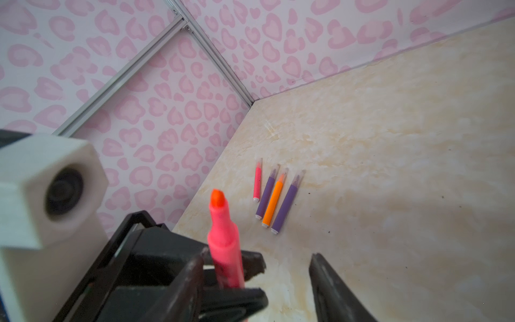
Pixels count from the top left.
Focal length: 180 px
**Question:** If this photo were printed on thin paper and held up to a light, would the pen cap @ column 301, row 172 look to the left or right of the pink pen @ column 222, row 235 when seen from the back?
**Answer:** left

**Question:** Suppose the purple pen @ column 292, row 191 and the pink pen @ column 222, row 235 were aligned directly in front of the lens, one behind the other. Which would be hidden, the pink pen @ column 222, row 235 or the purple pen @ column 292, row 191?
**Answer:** the purple pen

